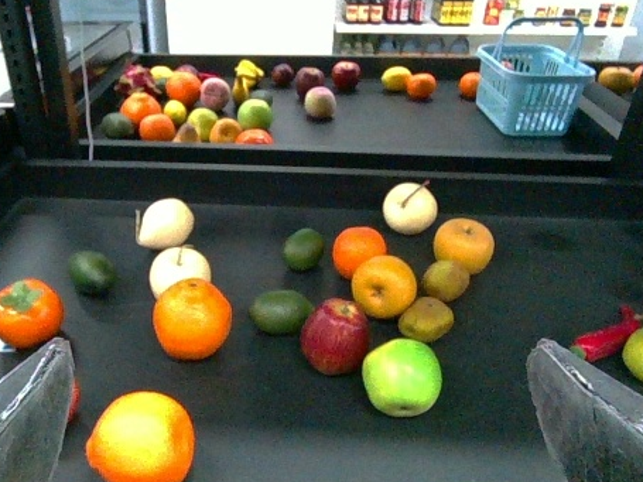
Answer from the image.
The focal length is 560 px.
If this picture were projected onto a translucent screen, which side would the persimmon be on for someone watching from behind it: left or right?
Right

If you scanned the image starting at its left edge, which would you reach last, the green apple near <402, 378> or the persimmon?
The green apple

